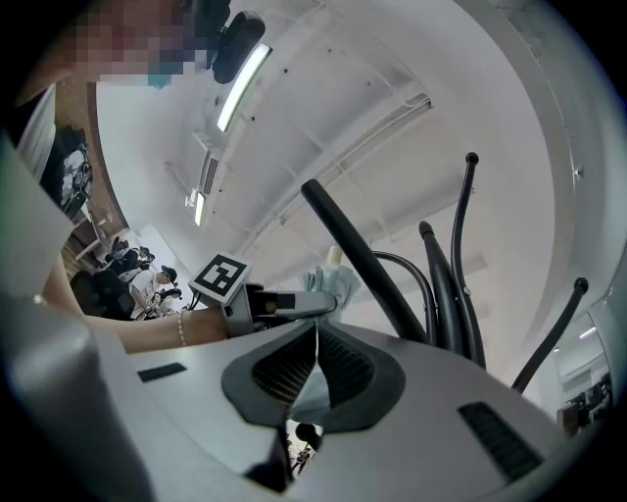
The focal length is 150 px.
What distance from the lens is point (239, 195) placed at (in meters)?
2.801

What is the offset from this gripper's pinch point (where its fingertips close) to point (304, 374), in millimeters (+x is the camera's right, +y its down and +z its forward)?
(-2, 35, -20)

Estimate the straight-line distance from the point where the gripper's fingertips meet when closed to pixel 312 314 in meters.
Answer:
0.077

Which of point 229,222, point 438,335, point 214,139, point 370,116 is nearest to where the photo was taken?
point 438,335

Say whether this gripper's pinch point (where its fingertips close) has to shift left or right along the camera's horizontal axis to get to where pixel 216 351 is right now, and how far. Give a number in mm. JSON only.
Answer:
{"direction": "left", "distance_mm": 43}

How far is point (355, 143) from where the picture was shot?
1538 millimetres

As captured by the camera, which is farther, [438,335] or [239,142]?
[239,142]

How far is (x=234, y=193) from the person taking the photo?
9.208ft

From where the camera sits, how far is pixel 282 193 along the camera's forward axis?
2428 millimetres

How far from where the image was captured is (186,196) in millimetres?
2536

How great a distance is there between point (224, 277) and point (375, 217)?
227.8cm

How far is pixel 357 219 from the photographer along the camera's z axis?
2.324 m

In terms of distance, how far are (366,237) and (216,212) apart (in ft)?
12.258

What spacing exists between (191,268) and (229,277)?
5009mm

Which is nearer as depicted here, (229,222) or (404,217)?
(404,217)

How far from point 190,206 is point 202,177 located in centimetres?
129.4

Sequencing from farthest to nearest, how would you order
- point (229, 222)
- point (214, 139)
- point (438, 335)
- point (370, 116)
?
1. point (229, 222)
2. point (214, 139)
3. point (370, 116)
4. point (438, 335)

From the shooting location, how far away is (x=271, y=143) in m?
1.918

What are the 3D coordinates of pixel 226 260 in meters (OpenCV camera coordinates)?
(-0.122, 0.014, 0.184)

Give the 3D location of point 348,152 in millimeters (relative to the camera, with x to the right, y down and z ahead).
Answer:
(399, -1214, 1626)

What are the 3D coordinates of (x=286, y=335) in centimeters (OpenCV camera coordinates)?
(-1.8, 5.2, 8.1)

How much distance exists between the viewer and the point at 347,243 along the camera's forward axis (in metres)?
0.081

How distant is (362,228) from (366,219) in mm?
201

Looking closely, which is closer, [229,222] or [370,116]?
[370,116]

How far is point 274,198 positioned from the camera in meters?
2.558

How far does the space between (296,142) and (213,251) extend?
3991 millimetres

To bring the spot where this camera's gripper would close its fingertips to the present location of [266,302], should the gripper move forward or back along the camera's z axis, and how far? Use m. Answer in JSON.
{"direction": "forward", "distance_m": 0.067}
